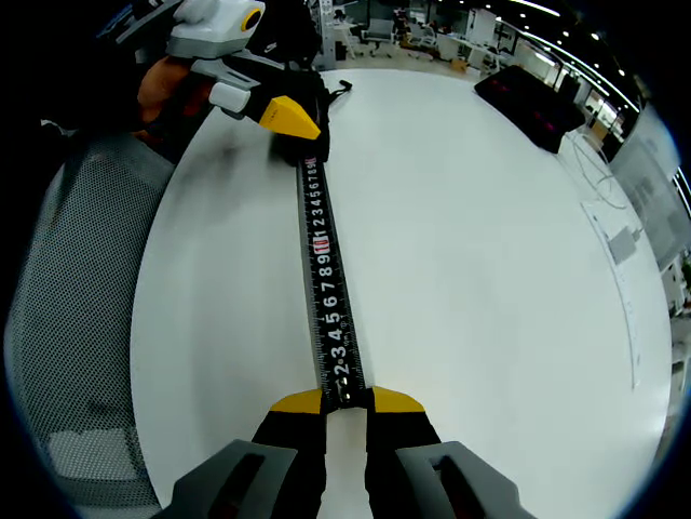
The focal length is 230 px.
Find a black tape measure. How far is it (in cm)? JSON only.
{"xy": [335, 340], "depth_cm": 11.7}
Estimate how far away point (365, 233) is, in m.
0.168
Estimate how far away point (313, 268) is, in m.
0.135
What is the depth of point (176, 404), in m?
0.116
